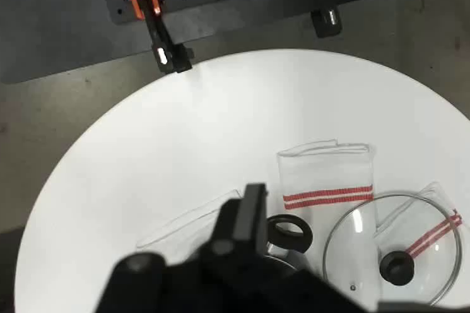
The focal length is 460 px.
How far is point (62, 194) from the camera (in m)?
0.74
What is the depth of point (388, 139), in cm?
76.8
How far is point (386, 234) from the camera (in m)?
0.81
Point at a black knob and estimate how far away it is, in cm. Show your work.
Position in the image: (397, 266)
Edges: (379, 268), (414, 268)
Size in pixels = 414 − 379 = 35 px
Real size ≈ 5.9 cm
Distance = focal length × real size / size in pixels = 460 × 5.9 / 35 = 77.5 cm
